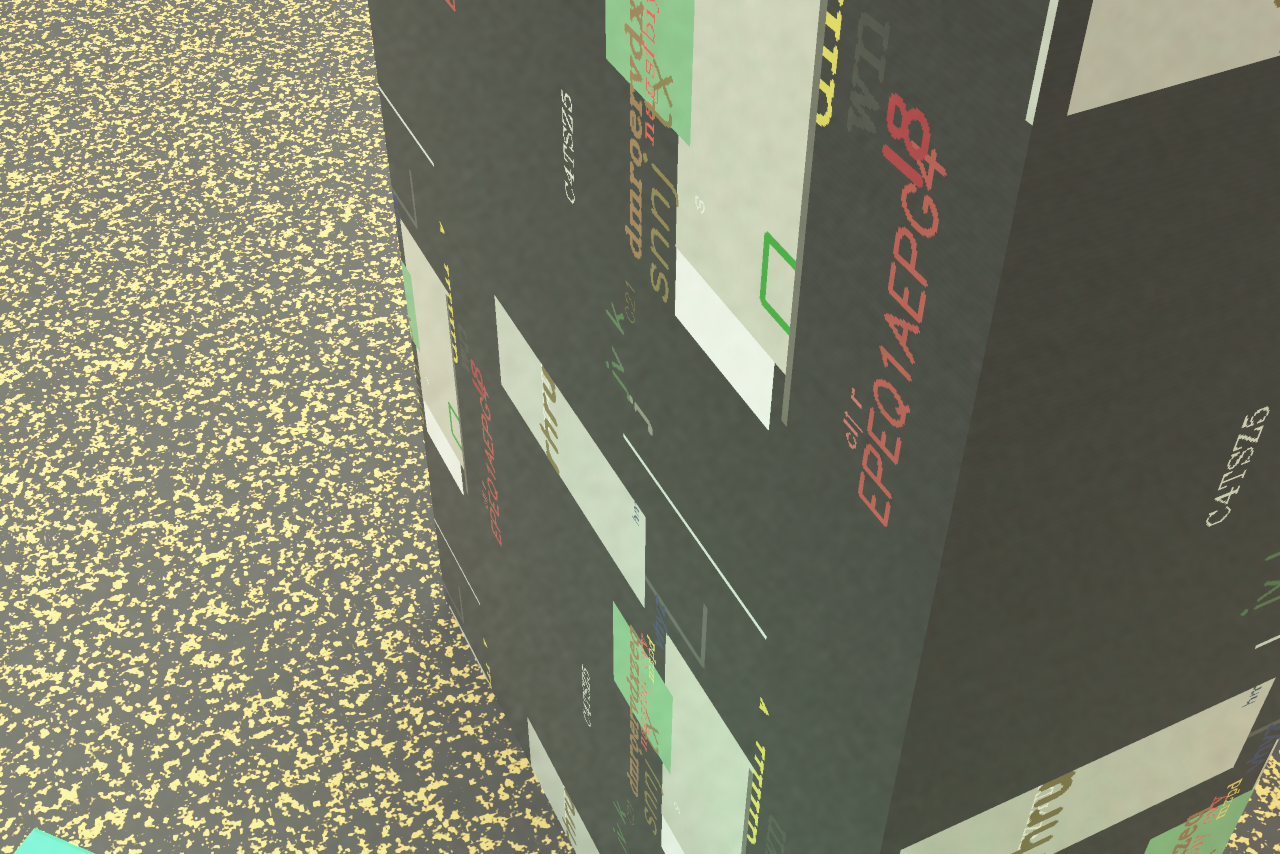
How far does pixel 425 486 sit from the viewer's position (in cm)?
35.6

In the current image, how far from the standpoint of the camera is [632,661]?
20.9 cm

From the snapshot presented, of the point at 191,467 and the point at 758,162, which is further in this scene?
the point at 191,467

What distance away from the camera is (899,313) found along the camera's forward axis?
0.11 m

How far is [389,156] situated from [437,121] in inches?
1.43

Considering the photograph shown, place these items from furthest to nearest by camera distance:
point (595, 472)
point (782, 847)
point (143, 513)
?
point (143, 513)
point (595, 472)
point (782, 847)

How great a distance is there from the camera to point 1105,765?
161 millimetres

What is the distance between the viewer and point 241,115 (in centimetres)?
47.9

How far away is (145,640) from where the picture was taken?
0.32m

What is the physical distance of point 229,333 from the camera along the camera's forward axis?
15.68 inches

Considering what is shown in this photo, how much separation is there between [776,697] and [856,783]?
1.6 centimetres

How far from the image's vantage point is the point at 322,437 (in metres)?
0.37

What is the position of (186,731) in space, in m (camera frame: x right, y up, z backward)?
(-0.092, -0.062, -0.304)

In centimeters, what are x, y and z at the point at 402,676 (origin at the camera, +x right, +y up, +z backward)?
(-5.0, -5.3, -31.5)

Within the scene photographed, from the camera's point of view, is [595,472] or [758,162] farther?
[595,472]

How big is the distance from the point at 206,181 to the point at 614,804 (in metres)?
0.28

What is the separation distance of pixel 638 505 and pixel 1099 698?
0.201ft

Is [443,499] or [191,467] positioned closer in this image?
[443,499]

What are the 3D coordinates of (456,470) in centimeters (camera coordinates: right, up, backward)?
(-3.4, -0.8, -27.8)

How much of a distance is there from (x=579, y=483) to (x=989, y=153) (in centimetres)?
11.6

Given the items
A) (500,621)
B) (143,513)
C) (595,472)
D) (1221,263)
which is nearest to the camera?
(1221,263)

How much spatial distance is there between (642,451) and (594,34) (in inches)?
1.98

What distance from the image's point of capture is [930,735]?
0.452 ft
